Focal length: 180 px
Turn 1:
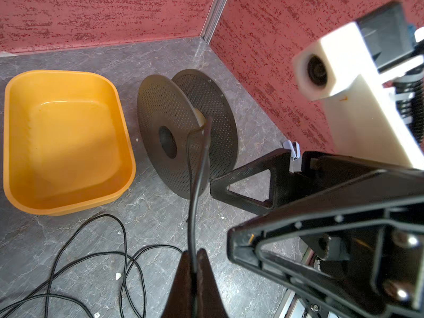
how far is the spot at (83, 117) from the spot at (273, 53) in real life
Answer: 600 millimeters.
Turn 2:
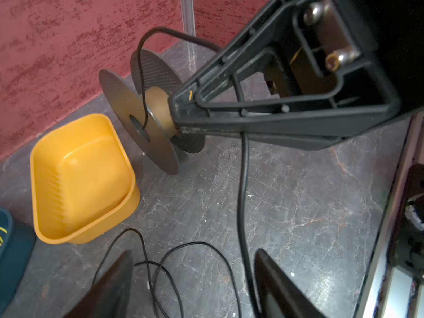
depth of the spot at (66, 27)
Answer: 403 millimeters.
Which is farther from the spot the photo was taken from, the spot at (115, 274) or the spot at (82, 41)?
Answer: The spot at (82, 41).
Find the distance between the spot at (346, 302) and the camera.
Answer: 266 millimeters.
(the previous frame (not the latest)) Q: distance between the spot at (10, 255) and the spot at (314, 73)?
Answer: 399 millimeters.
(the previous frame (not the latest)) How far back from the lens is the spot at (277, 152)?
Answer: 171 millimeters.
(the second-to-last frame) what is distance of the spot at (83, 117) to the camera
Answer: 345 millimeters.
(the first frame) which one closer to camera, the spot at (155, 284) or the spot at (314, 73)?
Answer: The spot at (314, 73).
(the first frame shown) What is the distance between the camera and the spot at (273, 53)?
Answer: 623 millimeters.
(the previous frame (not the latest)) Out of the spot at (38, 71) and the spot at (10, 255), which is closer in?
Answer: The spot at (10, 255).
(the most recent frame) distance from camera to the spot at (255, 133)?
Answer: 87 millimeters.
